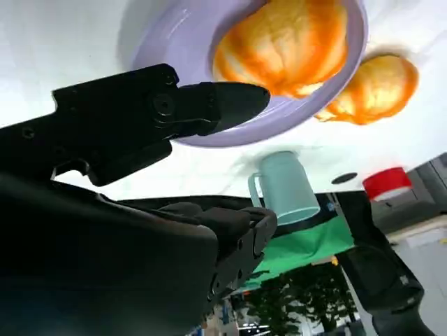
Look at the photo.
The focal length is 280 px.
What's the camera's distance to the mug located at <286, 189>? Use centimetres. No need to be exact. 39 cm
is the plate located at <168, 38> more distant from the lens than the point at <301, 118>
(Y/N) N
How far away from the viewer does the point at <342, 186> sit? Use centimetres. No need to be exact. 65 cm
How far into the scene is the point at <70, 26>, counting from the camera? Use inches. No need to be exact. 7 in
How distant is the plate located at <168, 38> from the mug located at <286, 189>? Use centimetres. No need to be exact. 26 cm
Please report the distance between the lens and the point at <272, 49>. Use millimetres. 191 mm
